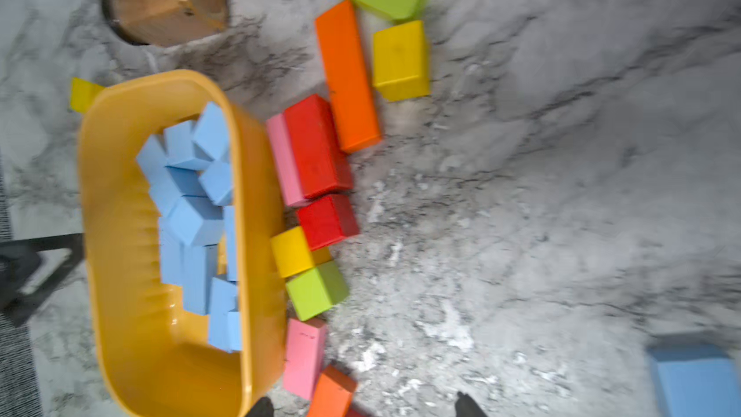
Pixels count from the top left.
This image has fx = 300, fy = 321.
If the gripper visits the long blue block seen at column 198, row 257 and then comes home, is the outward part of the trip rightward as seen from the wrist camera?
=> No.
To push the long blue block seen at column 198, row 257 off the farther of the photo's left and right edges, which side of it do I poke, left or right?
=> Left.
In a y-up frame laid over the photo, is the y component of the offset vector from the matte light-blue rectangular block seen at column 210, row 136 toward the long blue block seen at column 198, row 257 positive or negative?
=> Negative.
